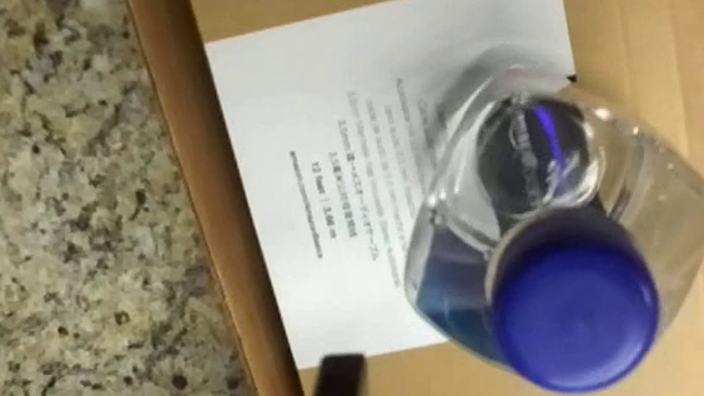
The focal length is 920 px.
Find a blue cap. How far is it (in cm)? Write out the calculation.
Pixel: (574, 292)
Edges: (494, 328), (658, 301)
Apparent size = √((658 − 494)² + (328 − 301)²) = 166 px
Physical size ≈ 3.1 cm
Distance = focal length × physical size / apparent size = 920 × 3.1 / 166 = 17.2 cm
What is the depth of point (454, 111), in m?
0.337
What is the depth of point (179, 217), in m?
0.382
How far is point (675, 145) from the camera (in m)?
0.345
